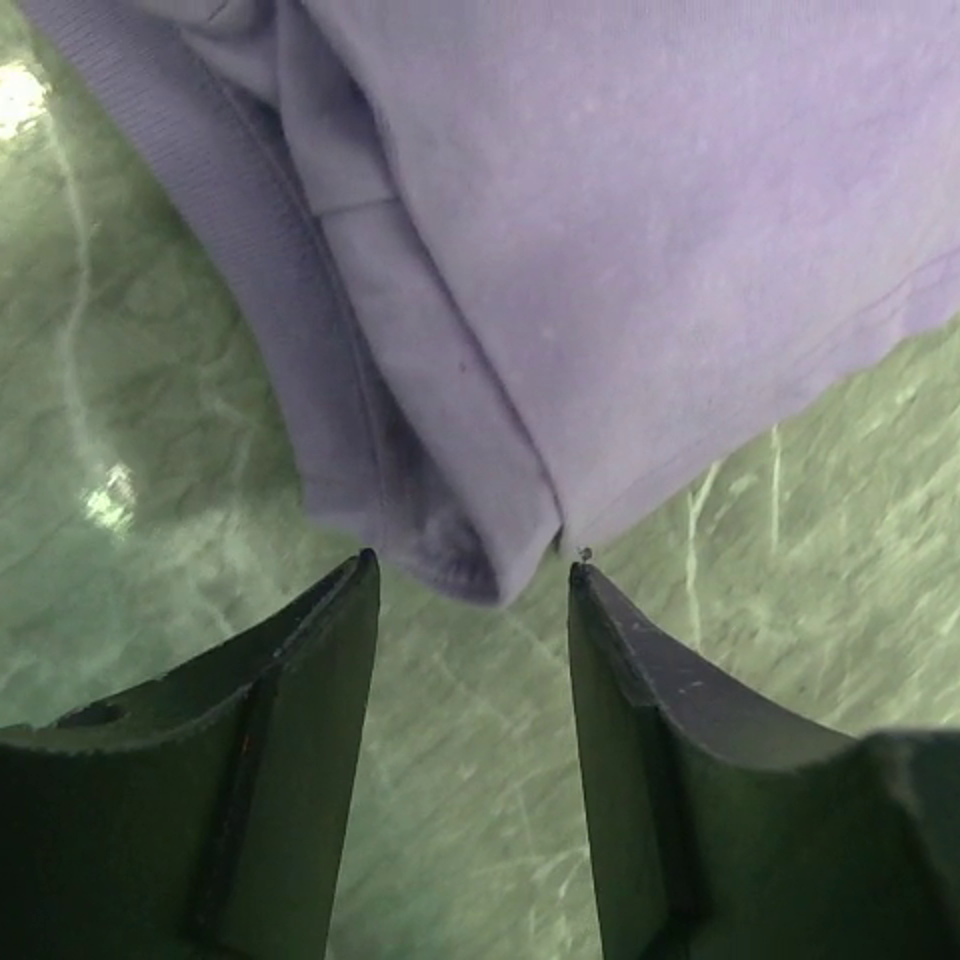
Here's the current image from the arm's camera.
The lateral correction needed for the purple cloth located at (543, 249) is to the right.
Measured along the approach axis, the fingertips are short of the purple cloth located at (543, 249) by 1.8 in.
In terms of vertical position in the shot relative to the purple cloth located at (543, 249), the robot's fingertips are further down.
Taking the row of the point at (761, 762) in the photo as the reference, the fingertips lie above it.
